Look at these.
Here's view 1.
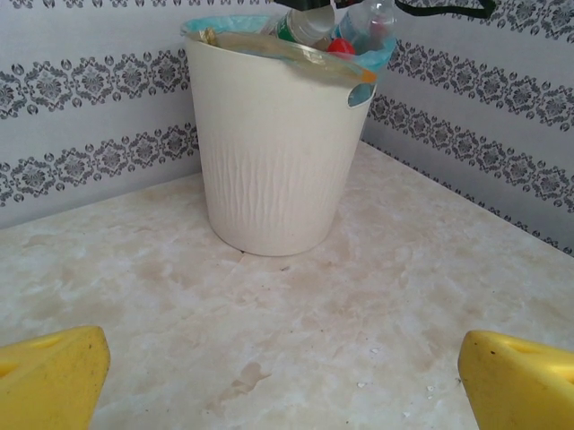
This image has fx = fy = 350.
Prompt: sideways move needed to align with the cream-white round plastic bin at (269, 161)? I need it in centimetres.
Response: 1.7 centimeters left

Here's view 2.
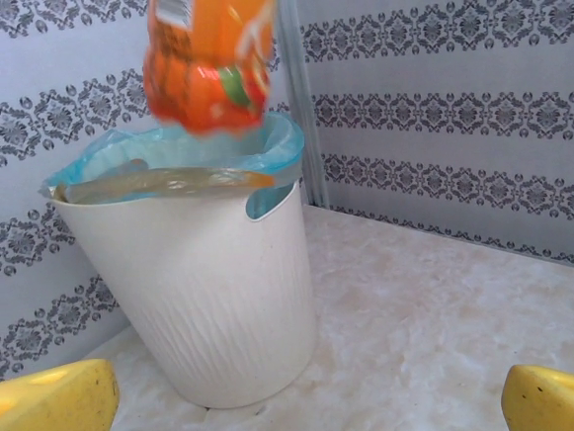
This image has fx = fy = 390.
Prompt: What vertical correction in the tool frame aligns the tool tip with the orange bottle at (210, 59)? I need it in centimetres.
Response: 6.9 centimeters up

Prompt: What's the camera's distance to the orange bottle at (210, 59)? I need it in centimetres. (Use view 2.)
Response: 17.0 centimeters

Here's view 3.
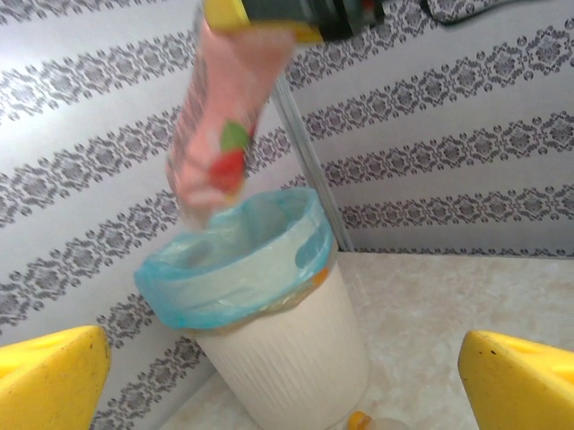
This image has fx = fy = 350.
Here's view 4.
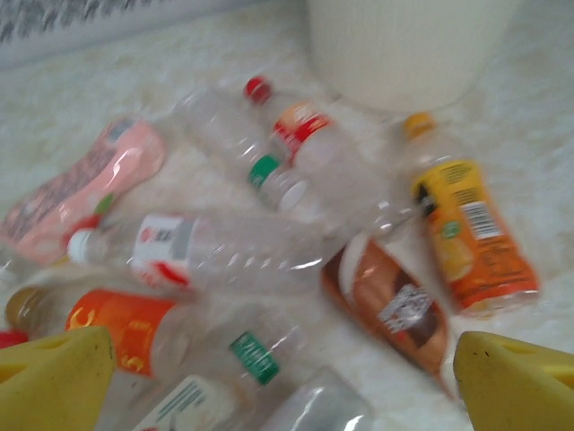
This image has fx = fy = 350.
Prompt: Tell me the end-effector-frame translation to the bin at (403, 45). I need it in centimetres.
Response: 11.7 centimeters right; 7.4 centimeters up; 31.2 centimeters forward

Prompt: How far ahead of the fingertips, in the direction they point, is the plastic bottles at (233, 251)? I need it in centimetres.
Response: 17.8 centimeters

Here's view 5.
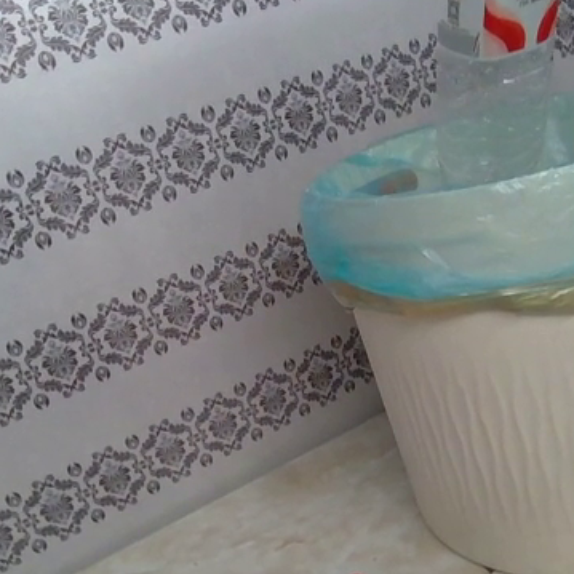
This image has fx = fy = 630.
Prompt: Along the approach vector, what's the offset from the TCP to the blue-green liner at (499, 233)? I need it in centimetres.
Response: 25.5 centimeters

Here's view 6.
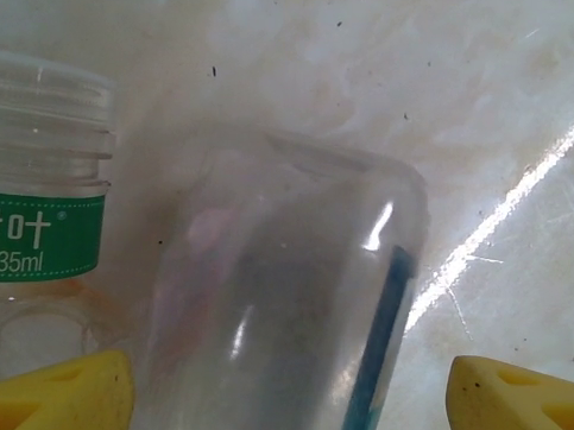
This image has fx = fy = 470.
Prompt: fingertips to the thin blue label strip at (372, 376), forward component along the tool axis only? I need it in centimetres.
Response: 3.7 centimeters

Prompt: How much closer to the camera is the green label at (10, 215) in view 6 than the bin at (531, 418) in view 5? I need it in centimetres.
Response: 29.0 centimeters

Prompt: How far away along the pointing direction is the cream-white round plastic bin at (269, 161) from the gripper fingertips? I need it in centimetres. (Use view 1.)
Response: 34.5 centimeters

